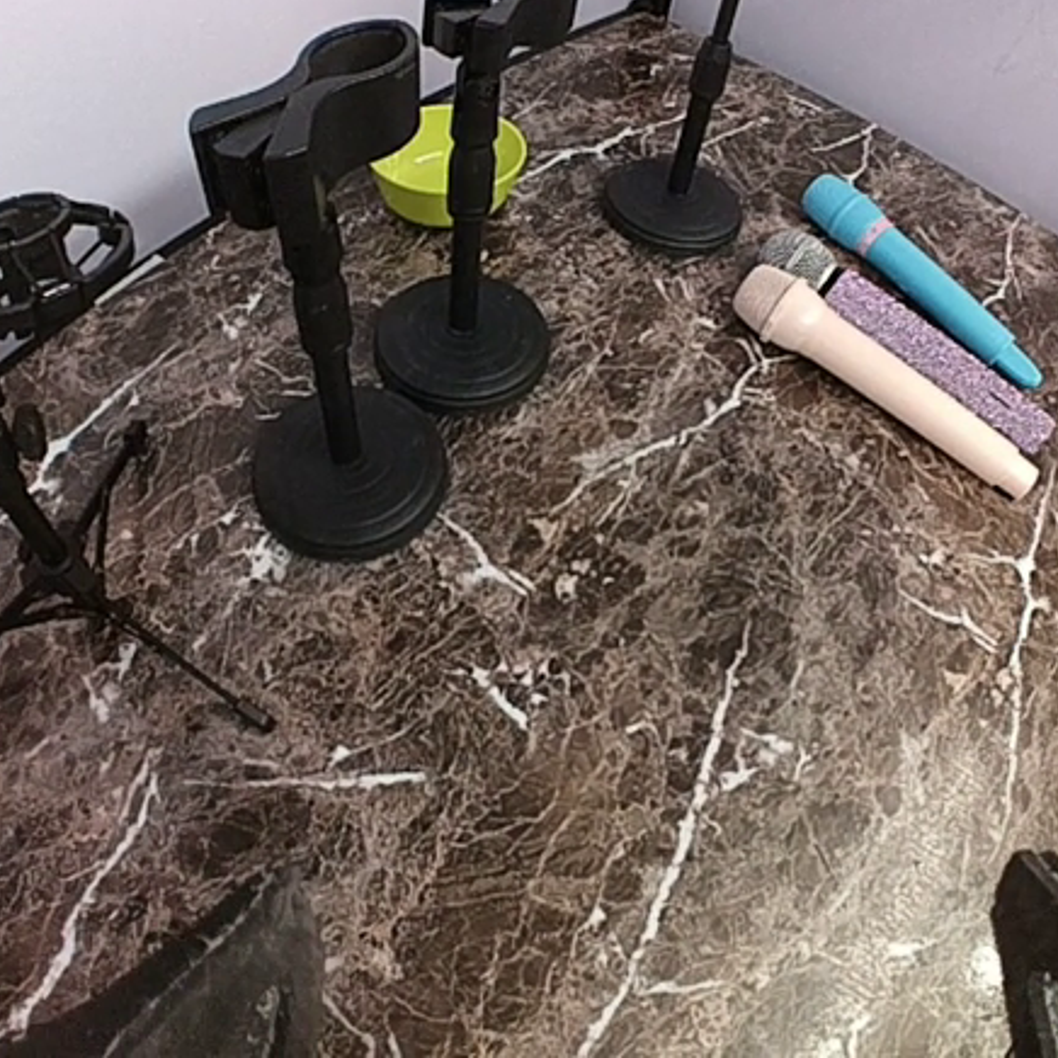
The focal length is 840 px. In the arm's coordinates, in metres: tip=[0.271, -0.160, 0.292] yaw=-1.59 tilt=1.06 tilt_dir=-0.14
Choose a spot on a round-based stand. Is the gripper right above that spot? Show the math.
Round-based stand: pixel (326, 510)
Spot straight below the gripper: (531, 978)
Offset right in the picture ≈ -0.118 m
Offset up in the picture ≈ 0.218 m
Picture right, in the arm's axes = (cos(yaw), sin(yaw)) = (cos(-1.59), sin(-1.59)) = (-0.019, -1.000)
Picture up, in the arm's axes = (-sin(yaw), cos(yaw)) = (1.000, -0.019)
Move = offset right · picture right + offset up · picture up = -0.118 · (-0.019, -1.000) + 0.218 · (1.000, -0.019) = (0.220, 0.114) m
Target = tip + move = (0.271, -0.160) + (0.220, 0.114) = (0.491, -0.046) m
Length of the move = √(0.220² + 0.114²) = 0.248 m
Lined up (within 0.02 m)? 0.248 ≥ 0.02, so no
